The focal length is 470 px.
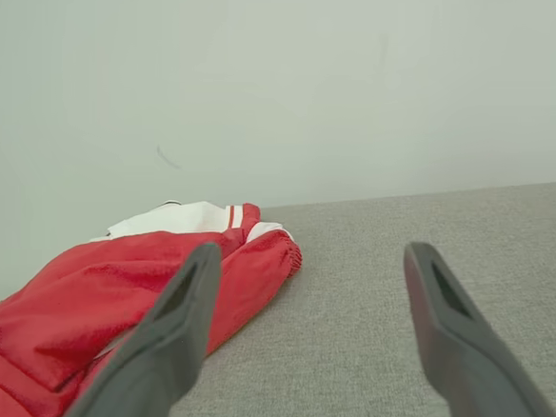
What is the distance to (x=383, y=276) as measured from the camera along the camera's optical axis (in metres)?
0.32

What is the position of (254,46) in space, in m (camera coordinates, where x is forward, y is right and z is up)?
(0.583, -0.030, 0.203)

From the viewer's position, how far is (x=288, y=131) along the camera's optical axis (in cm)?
61.9

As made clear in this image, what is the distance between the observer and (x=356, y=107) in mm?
597

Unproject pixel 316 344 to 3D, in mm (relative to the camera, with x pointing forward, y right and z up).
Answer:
(274, 22, -80)

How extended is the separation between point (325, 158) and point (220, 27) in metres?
0.21

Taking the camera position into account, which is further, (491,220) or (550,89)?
(550,89)

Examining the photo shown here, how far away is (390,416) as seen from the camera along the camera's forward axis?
0.22m

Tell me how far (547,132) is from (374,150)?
22.4 cm

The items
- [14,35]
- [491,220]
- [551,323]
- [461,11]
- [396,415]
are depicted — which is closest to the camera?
[396,415]

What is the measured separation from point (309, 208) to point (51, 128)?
1.318 ft

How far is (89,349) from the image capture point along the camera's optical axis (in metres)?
0.27

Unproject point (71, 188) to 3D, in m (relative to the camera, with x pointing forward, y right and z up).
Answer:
(0.686, -0.297, 0.030)

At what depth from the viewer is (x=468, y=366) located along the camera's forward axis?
0.234 ft

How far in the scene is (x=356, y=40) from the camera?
566 millimetres

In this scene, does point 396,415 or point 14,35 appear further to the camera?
point 14,35

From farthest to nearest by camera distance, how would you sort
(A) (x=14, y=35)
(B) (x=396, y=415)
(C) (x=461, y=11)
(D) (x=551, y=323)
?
1. (A) (x=14, y=35)
2. (C) (x=461, y=11)
3. (D) (x=551, y=323)
4. (B) (x=396, y=415)

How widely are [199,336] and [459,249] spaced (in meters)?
0.29

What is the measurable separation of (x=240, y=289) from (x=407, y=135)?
0.39 m

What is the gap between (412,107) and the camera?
1.932 feet

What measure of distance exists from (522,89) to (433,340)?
1.918ft

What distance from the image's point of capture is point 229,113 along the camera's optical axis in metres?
0.62

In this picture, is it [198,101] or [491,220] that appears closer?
[491,220]
